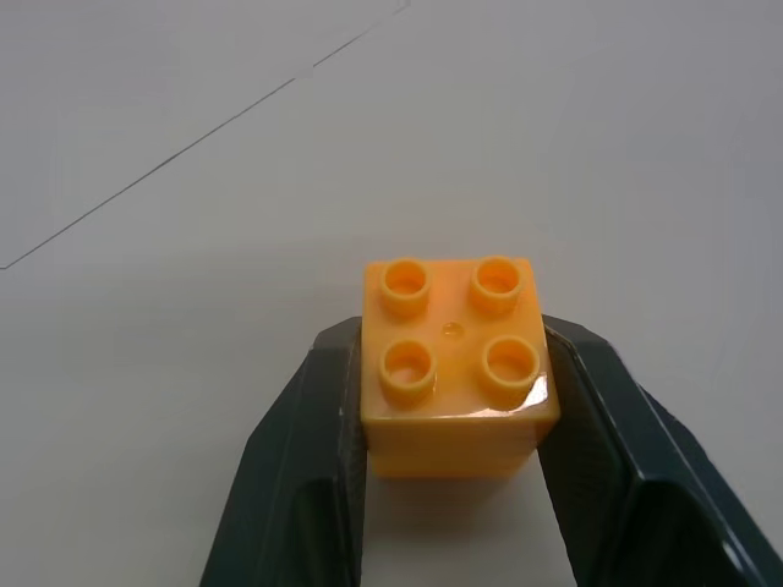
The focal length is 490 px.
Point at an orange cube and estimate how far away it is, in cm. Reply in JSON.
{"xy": [454, 368], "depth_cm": 7.8}
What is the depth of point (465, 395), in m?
0.075
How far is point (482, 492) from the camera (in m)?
0.093
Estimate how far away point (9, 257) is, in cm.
14.8
